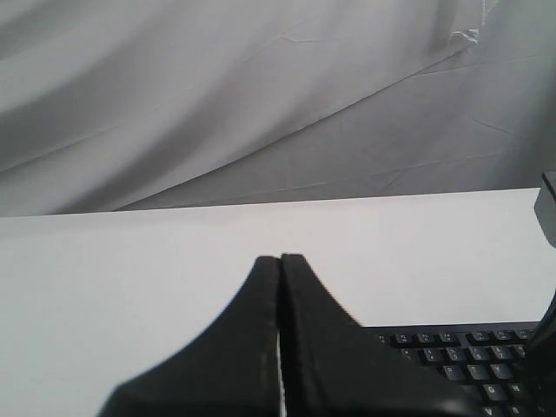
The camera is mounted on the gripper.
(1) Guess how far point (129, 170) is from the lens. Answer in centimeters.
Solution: It's 75.7 cm away.
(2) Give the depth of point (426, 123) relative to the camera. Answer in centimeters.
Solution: 70.4 cm, roughly.
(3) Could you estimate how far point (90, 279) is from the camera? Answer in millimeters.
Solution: I'd estimate 401 mm.
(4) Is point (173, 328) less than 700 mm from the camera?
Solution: Yes
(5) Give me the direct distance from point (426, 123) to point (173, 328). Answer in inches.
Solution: Around 21.1 in.
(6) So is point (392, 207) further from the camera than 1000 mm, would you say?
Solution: No
